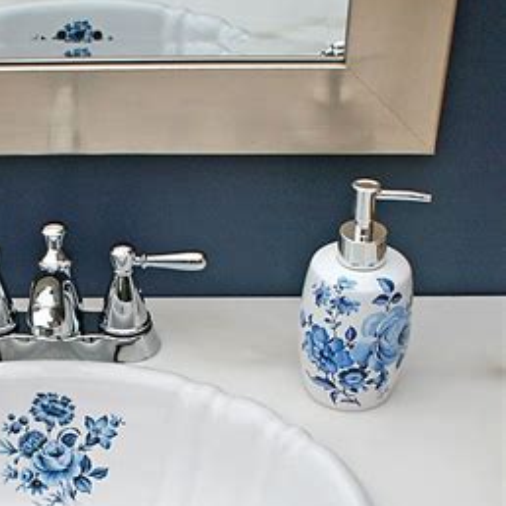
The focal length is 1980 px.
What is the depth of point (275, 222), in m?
1.575
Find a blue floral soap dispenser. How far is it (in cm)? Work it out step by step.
Location: (357, 308)
Edge pixels: (342, 410), (375, 181)
Apparent span = √((375 - 342)² + (410 - 181)²) = 231 px
Physical span ≈ 16.8 cm
Depth = focal length · physical span / apparent span = 1980 · 16.8 / 231 = 144.0 cm
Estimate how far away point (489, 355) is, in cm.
154.3
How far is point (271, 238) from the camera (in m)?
1.584
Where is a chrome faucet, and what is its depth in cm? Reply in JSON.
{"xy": [59, 304], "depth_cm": 151.1}
